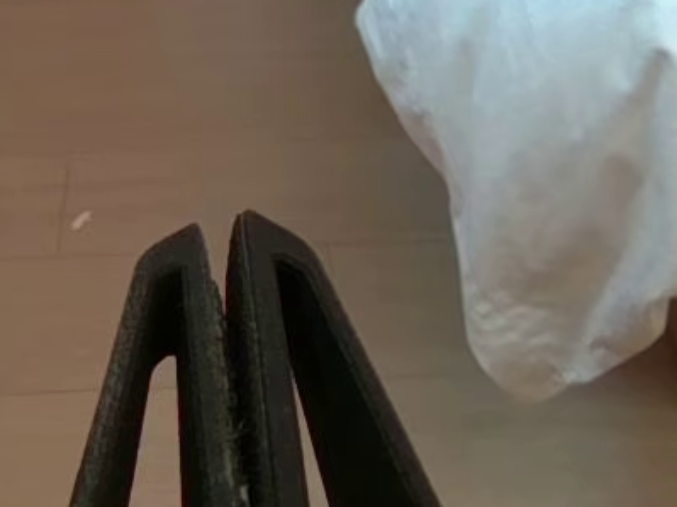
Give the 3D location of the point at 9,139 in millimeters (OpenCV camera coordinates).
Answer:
(-410, -142, 1352)

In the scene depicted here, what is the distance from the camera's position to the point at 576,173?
0.699 metres

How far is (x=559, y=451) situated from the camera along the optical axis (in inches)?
39.90

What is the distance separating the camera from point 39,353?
1.071 meters

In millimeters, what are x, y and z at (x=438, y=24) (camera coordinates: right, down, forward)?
(62, -150, 771)

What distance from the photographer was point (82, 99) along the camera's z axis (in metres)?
1.425

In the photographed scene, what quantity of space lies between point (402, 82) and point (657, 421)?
0.423 meters

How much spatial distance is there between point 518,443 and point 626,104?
43.2cm

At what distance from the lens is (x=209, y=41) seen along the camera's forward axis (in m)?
1.541

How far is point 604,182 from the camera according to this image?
2.265 feet

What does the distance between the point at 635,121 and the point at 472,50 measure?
125mm

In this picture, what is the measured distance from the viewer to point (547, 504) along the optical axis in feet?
3.185

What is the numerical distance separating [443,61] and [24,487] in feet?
1.659

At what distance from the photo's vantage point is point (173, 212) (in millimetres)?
1254

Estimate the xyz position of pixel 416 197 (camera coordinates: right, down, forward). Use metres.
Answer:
(0.080, -0.060, 1.288)

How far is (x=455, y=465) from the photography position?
999mm
